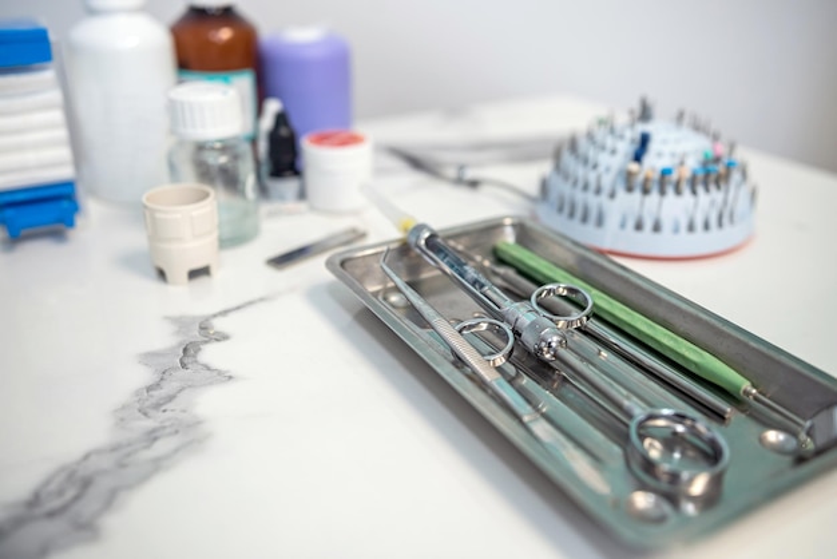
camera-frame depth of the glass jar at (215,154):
24.8 in
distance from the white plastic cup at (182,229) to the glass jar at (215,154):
3.4 in
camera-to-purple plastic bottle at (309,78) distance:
27.7 in
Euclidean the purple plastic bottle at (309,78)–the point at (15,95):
7.3 in
